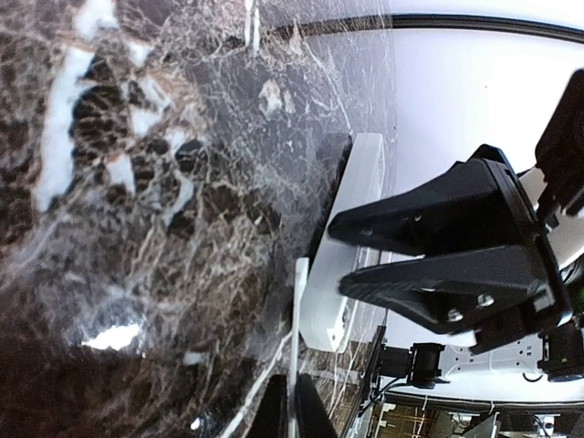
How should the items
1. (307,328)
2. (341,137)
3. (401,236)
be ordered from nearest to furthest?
(307,328) < (401,236) < (341,137)

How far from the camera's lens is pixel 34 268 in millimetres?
35

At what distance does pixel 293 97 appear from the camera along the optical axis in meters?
0.116

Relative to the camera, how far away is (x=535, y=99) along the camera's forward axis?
1.830 ft

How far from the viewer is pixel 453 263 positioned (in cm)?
10.8

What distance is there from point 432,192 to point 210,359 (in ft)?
0.371

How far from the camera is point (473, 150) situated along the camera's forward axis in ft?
2.118

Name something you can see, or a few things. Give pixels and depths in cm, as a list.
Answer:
- long white remote control (334, 260): 14.1 cm

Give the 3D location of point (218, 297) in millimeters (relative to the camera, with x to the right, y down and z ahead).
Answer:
(-18, 20, 81)

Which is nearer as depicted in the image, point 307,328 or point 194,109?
point 194,109

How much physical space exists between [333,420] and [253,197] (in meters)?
0.268

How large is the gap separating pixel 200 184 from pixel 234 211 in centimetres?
1.7

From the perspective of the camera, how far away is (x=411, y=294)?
0.123 meters

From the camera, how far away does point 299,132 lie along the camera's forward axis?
124 millimetres

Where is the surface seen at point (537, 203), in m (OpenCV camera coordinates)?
(0.133, -0.008, 0.127)

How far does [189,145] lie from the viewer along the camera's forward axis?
6.6 cm

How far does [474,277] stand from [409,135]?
68.4 cm

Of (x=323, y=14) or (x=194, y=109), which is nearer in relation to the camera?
(x=194, y=109)
